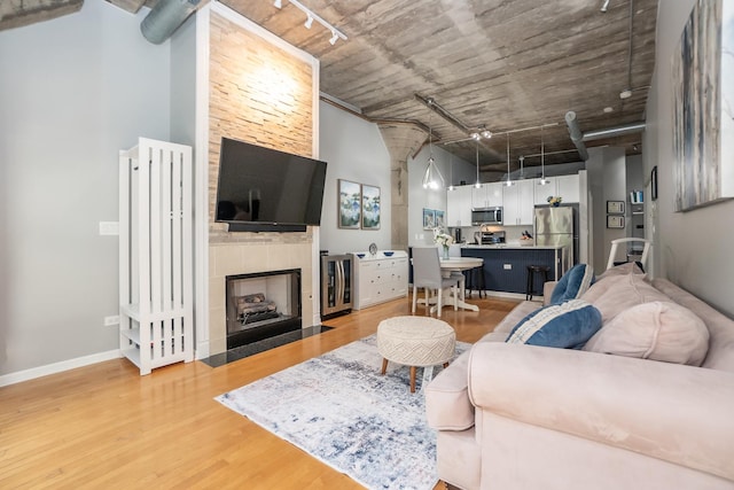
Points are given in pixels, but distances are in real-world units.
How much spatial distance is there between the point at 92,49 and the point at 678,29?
459 centimetres

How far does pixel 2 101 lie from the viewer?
2.54 m

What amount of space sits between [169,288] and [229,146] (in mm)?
1376

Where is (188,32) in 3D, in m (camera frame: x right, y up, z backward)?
(-1.68, 2.00, -3.16)

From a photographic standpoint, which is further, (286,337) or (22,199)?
(286,337)

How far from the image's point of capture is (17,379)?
259 cm

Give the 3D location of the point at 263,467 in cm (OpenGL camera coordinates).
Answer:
(-51, -108, -164)

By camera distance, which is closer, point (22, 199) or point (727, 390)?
point (727, 390)

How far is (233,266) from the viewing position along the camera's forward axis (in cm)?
334

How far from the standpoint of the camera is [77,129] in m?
2.88

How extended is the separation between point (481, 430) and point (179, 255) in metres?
2.79

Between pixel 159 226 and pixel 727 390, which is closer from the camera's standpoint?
pixel 727 390

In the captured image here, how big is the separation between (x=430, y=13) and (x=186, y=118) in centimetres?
255

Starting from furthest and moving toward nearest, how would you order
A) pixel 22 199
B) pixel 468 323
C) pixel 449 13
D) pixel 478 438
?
pixel 468 323 > pixel 449 13 > pixel 22 199 > pixel 478 438

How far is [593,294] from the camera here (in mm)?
2000

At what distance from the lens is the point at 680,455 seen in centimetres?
90

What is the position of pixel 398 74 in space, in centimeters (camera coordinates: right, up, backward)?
(42, 227, -446)

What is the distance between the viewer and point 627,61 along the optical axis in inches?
159

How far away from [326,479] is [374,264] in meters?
3.87

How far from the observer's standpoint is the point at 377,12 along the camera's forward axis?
323 centimetres

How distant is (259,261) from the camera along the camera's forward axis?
3576 millimetres

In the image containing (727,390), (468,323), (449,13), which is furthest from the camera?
(468,323)

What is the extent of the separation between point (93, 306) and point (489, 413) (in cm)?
337
